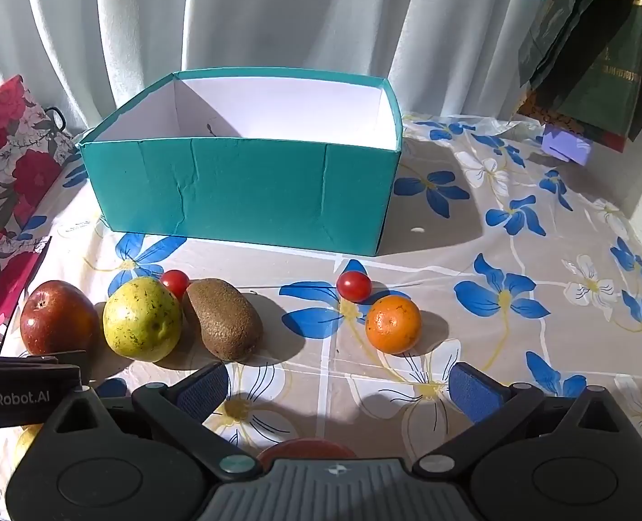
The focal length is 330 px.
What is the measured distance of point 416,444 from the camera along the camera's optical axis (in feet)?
0.647

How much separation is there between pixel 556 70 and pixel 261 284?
0.446 metres

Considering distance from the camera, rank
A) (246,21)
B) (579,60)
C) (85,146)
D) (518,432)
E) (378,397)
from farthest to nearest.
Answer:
1. (246,21)
2. (579,60)
3. (85,146)
4. (378,397)
5. (518,432)

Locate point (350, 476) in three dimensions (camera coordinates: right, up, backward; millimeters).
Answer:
(5, -38, -51)

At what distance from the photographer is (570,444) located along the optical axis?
48 millimetres

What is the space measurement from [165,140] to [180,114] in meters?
0.236

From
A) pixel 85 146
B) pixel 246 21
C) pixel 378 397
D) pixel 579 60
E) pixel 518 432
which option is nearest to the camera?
pixel 518 432

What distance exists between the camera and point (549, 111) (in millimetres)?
375

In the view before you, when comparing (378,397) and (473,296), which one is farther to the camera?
(473,296)

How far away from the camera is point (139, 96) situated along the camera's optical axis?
32.2cm

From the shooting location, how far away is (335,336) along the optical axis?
253 mm

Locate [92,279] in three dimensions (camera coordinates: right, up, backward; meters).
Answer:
(-0.221, -0.014, -0.273)

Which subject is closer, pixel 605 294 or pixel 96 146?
pixel 96 146

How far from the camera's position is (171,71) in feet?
1.459

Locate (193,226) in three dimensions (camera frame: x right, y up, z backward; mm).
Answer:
(-120, 34, -303)

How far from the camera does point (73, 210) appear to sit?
0.343m

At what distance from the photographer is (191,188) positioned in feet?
0.885

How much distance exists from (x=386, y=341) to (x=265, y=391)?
0.091m

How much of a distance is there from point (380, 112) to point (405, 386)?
0.316 metres

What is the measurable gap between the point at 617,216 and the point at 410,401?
0.530 m

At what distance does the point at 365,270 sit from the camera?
30.0 centimetres

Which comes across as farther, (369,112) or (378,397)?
(369,112)

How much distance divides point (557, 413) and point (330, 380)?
0.578 ft
